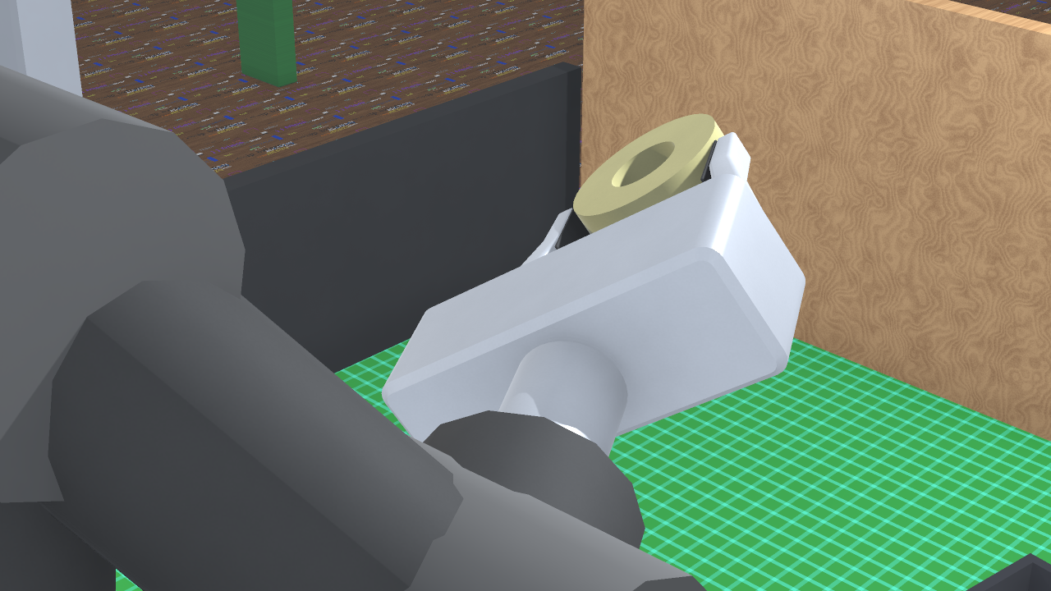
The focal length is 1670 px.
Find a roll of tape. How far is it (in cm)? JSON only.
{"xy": [646, 155], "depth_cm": 73.8}
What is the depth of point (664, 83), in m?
1.265
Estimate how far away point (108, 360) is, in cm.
43.6
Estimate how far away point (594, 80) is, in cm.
131.6
